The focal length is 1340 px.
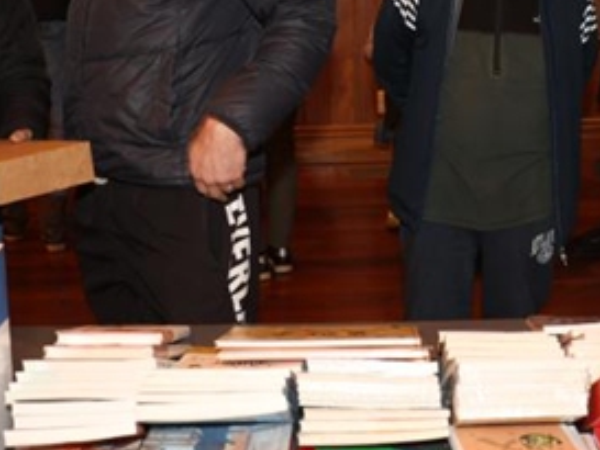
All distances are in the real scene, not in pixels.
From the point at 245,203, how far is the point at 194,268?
0.16 meters

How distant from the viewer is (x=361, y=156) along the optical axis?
700cm

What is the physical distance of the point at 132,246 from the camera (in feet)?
8.24

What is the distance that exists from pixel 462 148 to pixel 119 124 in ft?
2.78

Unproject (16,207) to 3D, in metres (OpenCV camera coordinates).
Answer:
(-1.19, -0.08, 5.75)

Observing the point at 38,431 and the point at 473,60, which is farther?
the point at 473,60

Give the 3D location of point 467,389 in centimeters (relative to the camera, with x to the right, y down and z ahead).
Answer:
(21, 20, 168)

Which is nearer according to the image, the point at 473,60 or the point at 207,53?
the point at 207,53

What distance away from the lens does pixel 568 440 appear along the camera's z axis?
1643mm

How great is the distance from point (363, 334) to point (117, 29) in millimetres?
846

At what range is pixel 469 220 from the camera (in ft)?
9.68

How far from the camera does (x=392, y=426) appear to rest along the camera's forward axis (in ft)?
5.48

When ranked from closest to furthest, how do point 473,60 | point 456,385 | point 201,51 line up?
point 456,385 → point 201,51 → point 473,60

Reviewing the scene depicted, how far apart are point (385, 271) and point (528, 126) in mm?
2189

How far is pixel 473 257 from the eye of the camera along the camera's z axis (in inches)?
119

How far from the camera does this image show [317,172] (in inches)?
271

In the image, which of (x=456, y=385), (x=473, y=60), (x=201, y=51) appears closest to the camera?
(x=456, y=385)

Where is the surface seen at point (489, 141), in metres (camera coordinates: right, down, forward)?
(0.42, -0.18, 2.93)

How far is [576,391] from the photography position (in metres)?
1.69

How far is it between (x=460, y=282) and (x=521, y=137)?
0.36m

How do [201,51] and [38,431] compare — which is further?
[201,51]

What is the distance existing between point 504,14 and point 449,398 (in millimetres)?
1406

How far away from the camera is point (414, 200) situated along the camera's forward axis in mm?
2978
